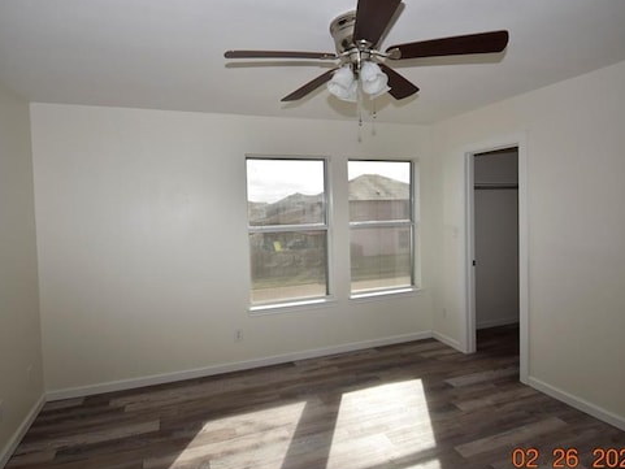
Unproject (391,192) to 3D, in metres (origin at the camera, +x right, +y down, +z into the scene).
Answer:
(0.90, -0.48, 4.11)

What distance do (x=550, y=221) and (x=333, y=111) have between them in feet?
6.67

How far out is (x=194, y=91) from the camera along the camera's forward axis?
8.72ft

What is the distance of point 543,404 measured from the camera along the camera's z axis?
2.82m

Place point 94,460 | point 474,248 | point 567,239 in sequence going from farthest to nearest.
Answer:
point 474,248 > point 567,239 > point 94,460

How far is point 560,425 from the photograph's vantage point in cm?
255

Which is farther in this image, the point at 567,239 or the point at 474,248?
the point at 474,248

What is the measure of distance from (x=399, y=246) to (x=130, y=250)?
2.81 meters

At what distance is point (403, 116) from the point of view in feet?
11.9

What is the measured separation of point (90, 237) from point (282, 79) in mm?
2055

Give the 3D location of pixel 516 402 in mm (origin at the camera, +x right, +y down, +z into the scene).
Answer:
(1575, 1291, 2855)

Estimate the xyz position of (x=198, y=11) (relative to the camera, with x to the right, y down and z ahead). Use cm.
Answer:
(-52, -102, 158)

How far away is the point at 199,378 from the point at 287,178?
2.08m

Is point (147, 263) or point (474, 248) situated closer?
point (147, 263)

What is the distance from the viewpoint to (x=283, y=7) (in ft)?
5.13

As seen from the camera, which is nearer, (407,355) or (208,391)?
(208,391)

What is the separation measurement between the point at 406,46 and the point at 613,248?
216 centimetres

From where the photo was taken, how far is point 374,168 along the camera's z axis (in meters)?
4.01

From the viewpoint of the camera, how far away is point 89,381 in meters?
3.07

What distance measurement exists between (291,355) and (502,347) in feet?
7.44

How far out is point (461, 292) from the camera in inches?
150

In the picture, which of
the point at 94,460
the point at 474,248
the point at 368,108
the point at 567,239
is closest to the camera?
the point at 94,460

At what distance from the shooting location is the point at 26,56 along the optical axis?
6.49 ft
